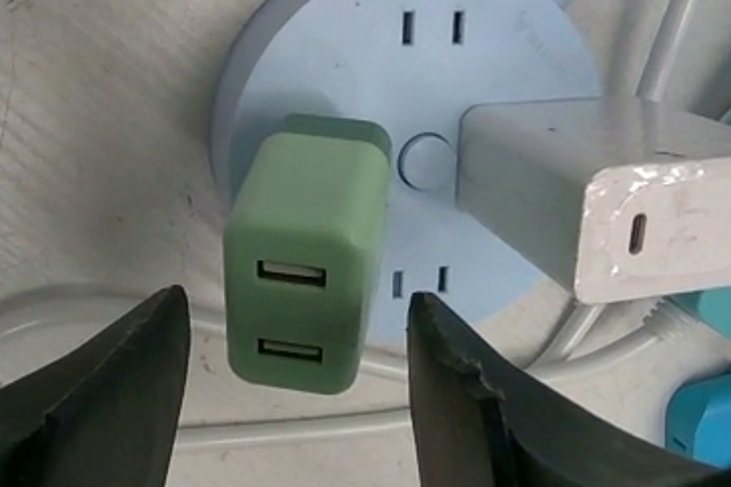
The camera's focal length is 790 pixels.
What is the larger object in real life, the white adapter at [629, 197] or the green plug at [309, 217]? The white adapter
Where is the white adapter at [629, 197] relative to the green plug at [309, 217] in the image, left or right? Right
